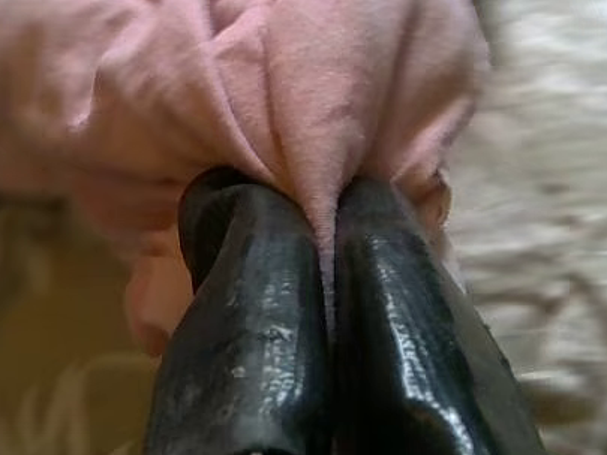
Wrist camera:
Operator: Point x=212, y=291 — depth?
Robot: It's about 6.5 cm away.
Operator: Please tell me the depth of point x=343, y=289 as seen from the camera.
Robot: Approximately 6.8 cm.
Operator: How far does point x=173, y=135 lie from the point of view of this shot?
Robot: Somewhere near 10.1 cm.
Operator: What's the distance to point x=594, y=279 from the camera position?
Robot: Roughly 35.5 cm from the viewpoint.
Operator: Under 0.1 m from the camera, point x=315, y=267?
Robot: Yep
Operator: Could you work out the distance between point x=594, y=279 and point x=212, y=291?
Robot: Looks like 34.0 cm.
